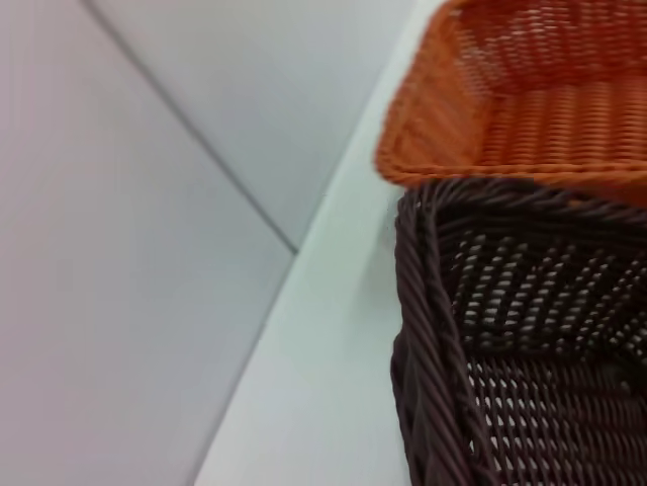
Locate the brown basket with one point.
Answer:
(527, 344)

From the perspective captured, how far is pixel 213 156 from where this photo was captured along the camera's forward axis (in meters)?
0.46

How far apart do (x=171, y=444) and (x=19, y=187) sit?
0.22 metres

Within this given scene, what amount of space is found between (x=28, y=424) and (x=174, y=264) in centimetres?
14.0

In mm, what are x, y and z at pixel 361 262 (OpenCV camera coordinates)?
(37, 14, 503)

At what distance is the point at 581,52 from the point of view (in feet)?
1.61

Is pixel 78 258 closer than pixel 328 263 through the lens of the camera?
Yes

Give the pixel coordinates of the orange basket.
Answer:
(527, 101)

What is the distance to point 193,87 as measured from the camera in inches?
17.17

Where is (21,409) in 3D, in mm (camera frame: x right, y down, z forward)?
(-172, 95, 362)

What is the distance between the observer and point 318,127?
563 millimetres

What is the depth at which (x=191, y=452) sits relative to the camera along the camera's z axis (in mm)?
475

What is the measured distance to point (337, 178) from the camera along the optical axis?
585mm

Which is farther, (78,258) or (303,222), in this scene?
(303,222)

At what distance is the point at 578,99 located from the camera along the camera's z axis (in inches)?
19.56

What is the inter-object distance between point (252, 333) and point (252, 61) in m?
0.22

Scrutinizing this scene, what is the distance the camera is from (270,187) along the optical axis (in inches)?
20.59

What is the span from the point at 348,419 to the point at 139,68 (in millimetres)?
273
